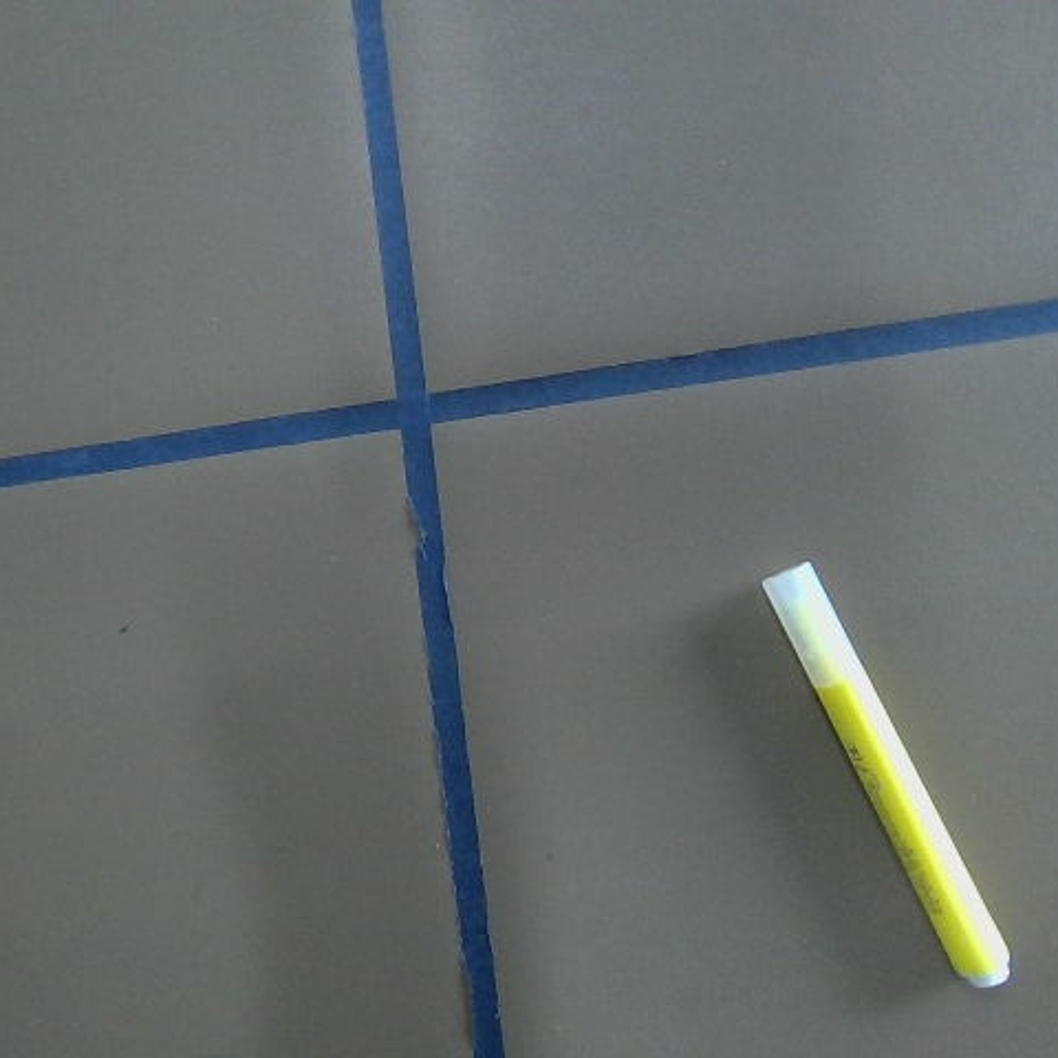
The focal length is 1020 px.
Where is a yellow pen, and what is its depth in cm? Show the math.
Pixel: (946, 891)
Endpoints: (787, 571), (993, 983)
Size in pixels = √((993 - 787)² + (983 - 571)²) = 461 px
Real size ≈ 13.2 cm
Depth = focal length · real size / size in pixels = 1020 · 13.2 / 461 = 29.2 cm
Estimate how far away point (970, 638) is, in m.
0.31
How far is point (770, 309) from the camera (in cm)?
32.1
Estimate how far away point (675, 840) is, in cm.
31.9
